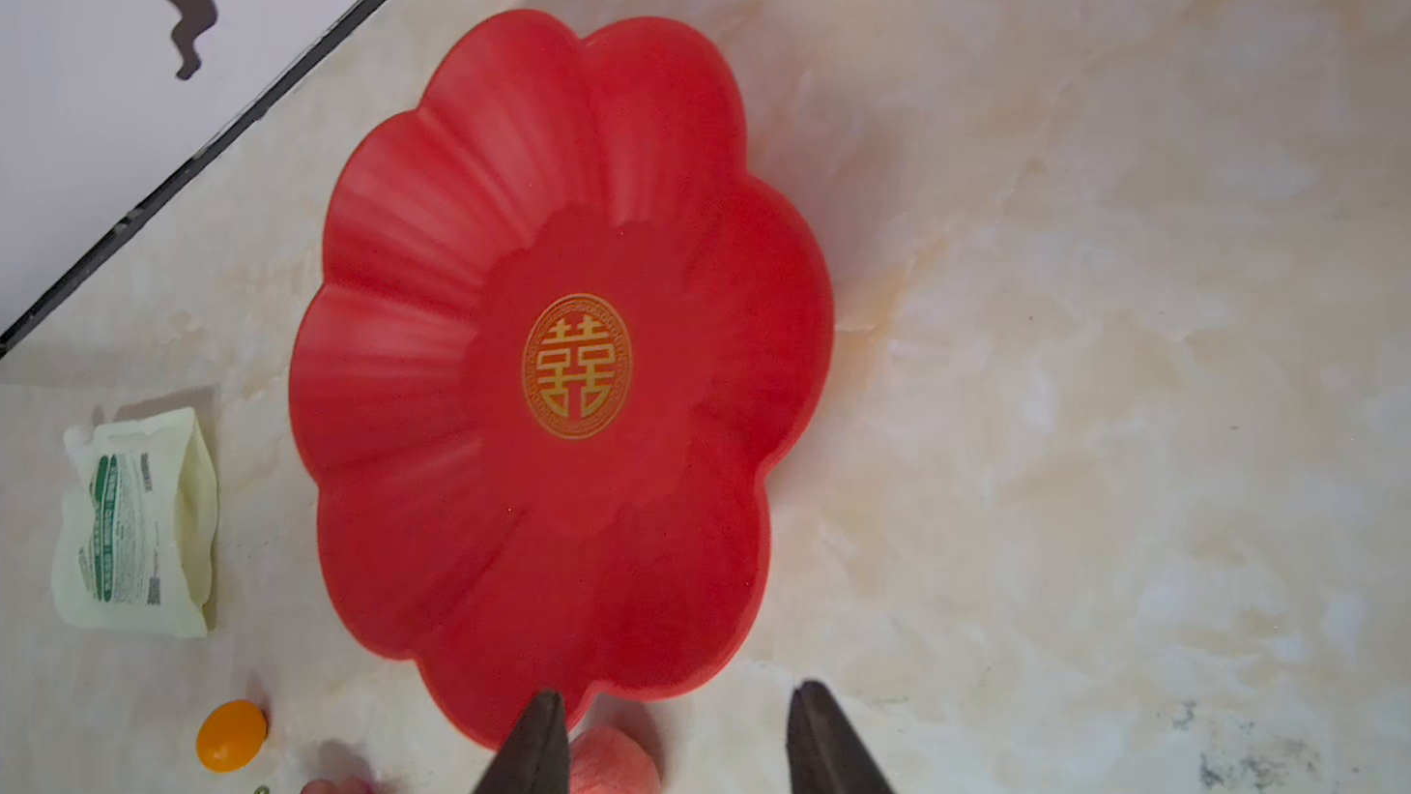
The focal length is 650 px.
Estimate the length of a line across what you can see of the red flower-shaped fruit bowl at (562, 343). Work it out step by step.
Real size ≈ 24.4 cm
Edge pixels: (467, 734), (645, 18)
Size in pixels = √((645 - 467)² + (734 - 18)²) = 738 px
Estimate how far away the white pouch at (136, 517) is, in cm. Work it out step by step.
Real size ≈ 13.7 cm
Edge pixels: (127, 631), (145, 419)
Size in pixels = √((145 - 127)² + (631 - 419)²) = 213 px
Distance from the camera = focal length · real size / size in pixels = 650 · 13.7 / 213 = 41.8 cm
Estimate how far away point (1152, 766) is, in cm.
17.9
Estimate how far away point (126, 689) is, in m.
0.45
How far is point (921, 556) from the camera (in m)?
0.21
